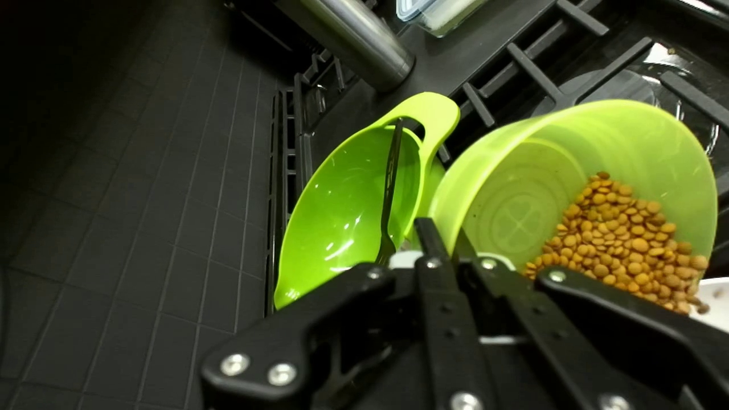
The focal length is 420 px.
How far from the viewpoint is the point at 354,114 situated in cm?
66.1

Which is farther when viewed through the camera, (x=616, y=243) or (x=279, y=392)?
(x=616, y=243)

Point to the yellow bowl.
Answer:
[524,154]

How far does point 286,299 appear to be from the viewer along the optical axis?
0.389m

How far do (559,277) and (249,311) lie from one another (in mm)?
495

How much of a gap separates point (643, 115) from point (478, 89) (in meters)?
0.330

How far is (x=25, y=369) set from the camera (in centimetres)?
35.6

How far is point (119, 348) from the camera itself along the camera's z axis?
41.7 cm

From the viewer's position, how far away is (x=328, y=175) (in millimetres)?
432

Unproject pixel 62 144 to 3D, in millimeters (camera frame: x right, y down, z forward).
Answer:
(-362, -73, 500)

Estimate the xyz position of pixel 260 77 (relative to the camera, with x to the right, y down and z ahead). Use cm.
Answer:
(-23.6, -28.8, 94.0)

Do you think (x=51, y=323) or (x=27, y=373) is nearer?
(x=27, y=373)

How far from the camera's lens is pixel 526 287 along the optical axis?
115 millimetres

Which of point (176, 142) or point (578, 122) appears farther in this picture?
point (176, 142)

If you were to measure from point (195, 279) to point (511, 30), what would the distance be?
0.474 meters

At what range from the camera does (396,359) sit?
9.1 centimetres

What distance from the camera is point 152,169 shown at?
575 mm

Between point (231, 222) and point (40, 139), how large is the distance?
0.808 ft
